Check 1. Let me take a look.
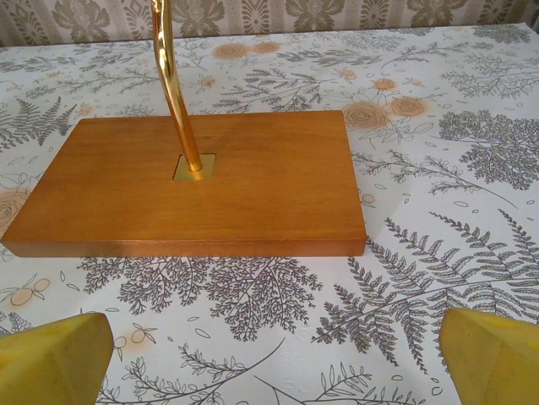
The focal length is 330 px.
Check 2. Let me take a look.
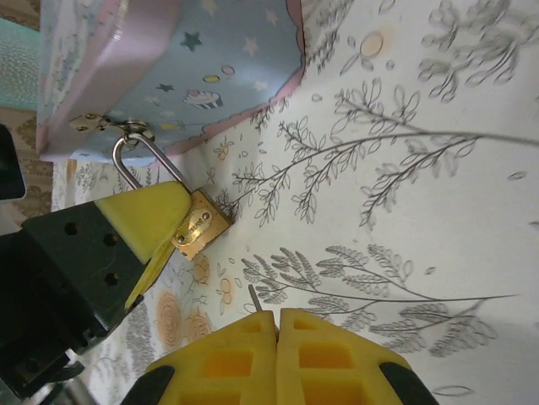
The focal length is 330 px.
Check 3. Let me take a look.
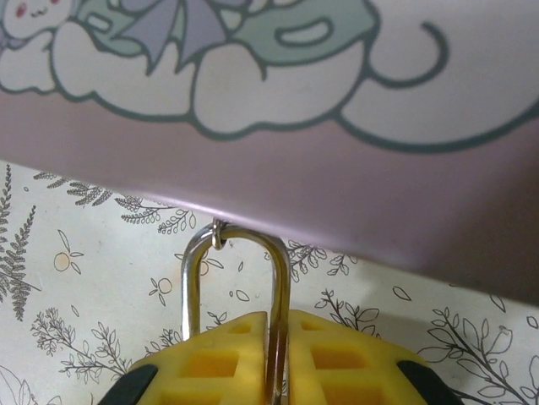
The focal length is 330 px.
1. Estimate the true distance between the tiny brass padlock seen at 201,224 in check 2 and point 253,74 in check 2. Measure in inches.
roughly 3.1 inches
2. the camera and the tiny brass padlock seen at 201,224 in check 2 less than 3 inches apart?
nope
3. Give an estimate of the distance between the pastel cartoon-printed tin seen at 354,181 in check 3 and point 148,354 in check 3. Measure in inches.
Roughly 4.6 inches.
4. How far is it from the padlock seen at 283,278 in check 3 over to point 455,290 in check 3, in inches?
roughly 1.9 inches
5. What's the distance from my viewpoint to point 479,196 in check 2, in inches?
3.5 inches, roughly.
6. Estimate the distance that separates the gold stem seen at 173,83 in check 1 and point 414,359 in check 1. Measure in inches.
I get 7.3 inches.
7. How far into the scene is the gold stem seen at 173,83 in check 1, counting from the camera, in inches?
6.9 inches, roughly.
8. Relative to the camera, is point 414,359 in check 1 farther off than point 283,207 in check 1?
nope
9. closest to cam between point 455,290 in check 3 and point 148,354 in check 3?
Point 455,290 in check 3 is nearer the lens.
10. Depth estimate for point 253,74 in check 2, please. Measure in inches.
Estimated at 5.0 inches.
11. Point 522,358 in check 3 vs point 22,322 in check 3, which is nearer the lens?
Point 522,358 in check 3, by the look of it.
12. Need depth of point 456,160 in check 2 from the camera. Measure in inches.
About 3.7 inches from the camera.
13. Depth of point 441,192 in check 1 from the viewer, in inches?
Roughly 8.6 inches.
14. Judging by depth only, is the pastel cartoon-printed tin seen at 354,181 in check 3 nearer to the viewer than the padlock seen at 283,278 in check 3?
yep
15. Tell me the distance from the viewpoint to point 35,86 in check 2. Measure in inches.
It's roughly 11.6 inches from the lens.
